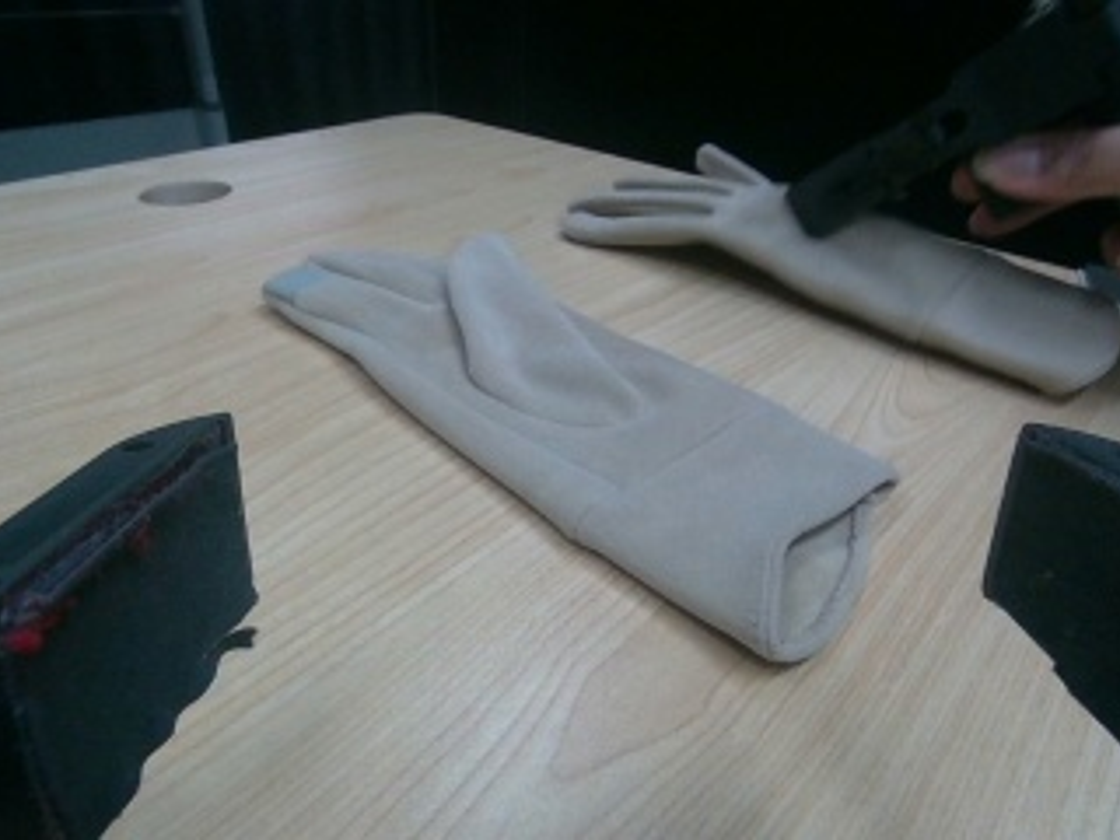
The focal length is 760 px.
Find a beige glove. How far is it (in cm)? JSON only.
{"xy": [918, 285], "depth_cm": 29.2}
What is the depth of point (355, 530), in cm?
19.7
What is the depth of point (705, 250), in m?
0.38
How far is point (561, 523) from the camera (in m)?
0.20
